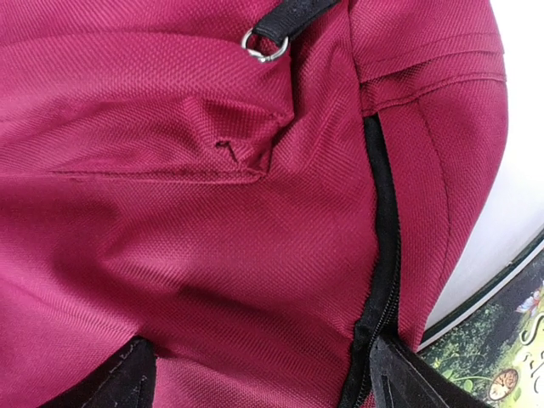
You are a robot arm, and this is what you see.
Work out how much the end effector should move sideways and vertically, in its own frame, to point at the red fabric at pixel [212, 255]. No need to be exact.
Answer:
Left: 2 centimetres, then up: 3 centimetres
